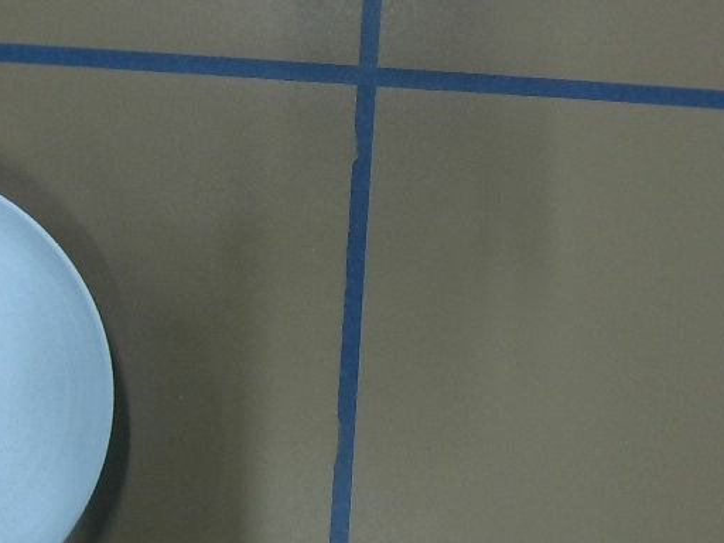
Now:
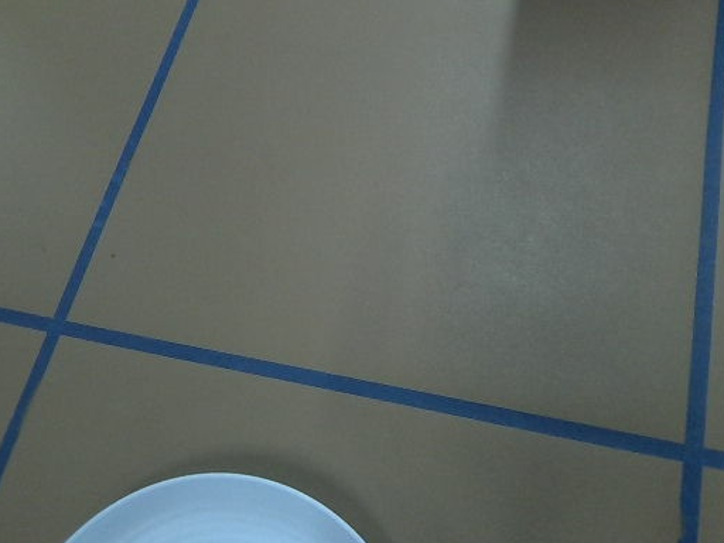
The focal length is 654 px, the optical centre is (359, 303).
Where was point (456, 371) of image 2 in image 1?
[115, 21]
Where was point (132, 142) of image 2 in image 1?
out of view
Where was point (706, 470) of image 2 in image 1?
[378, 89]
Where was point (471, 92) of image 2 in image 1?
out of view
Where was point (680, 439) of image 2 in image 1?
[356, 62]
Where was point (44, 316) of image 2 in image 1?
out of view
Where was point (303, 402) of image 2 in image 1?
out of view
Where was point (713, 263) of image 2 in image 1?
out of view
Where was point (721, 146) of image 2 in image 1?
out of view
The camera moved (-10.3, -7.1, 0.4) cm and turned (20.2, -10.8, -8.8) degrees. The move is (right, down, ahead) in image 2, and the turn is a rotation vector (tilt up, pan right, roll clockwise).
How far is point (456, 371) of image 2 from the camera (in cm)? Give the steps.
In image 1: (115, 21)
Lens distortion: small
Without the rotation = (115, 21) rotated by (-20.2, 10.8, 8.8) degrees = (286, 253)
Parallax in x = 286 - 456 = -170 px
Pixels from centre = 286 - 359 = -73 px
Depth = (focal length * move right - pixels from centre * move ahead) / parallax = (654 * (-10.3) - (-73) * 0.4) / (-170) = (-6736.2 - (-29.2)) / (-170) = -6707 / (-170) = 39.5 cm
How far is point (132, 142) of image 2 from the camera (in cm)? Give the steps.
In image 1: out of view, so can't triangulate
Depth ~ 48.6 cm
